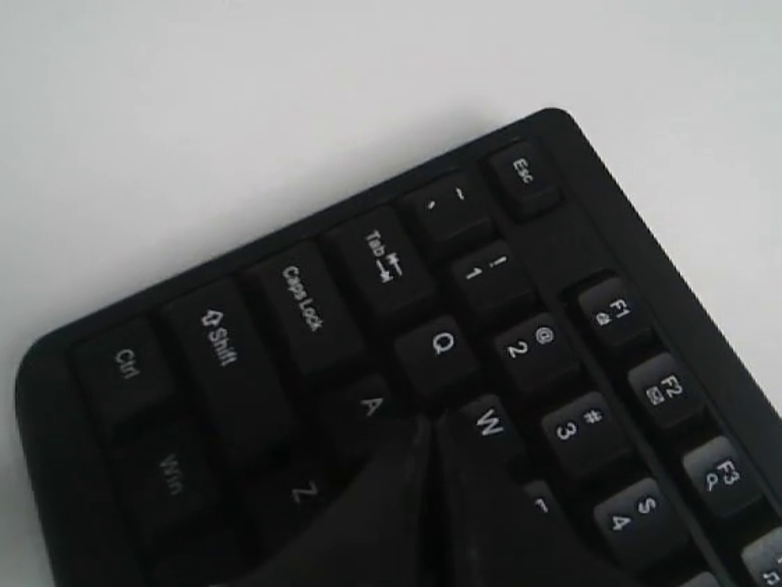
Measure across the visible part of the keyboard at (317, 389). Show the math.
Physical size ≈ 15.2 cm
Endpoints: (17, 389), (757, 389)
Apparent size = 757 - 17 = 740 px
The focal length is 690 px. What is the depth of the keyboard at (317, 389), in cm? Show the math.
Distance from the camera = focal length * physical size / apparent size = 690 * 15.2 / 740 = 14.2 cm
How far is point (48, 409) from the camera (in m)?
0.141
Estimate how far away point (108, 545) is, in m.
0.131
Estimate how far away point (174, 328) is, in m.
0.143
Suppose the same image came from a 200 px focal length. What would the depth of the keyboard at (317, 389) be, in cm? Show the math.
Distance from the camera = focal length * physical size / apparent size = 200 * 15.2 / 740 = 4.1 cm
